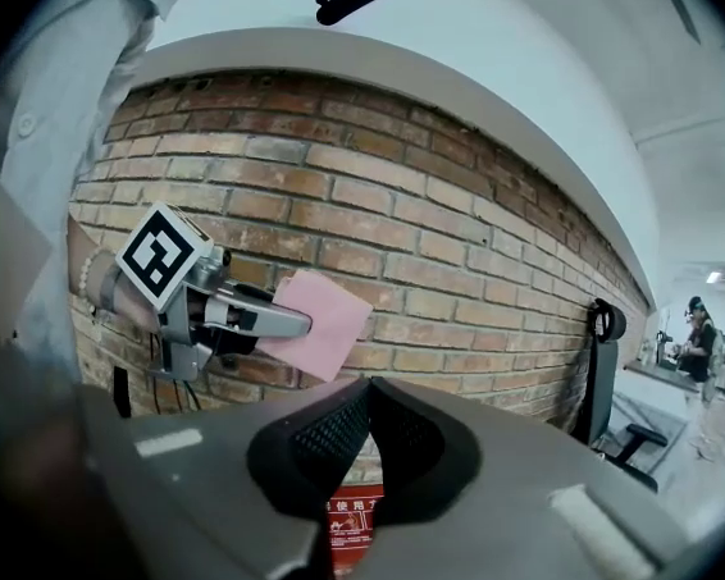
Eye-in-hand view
<question>Determine whether the cloth near <324, 323> is positioned at a distance of less than 0.12 meters from the camera.</question>
<answer>no</answer>
<question>The point at <388, 357> is how far from the camera?</question>
<answer>approx. 0.373 meters</answer>
<question>Tell me how far into the scene the point at <498, 201> sits, measured from the camera.</question>
<answer>approx. 0.386 meters</answer>
<question>Distance from camera to the point at <524, 354>: does it exceed 0.8 meters?</question>
<answer>no</answer>
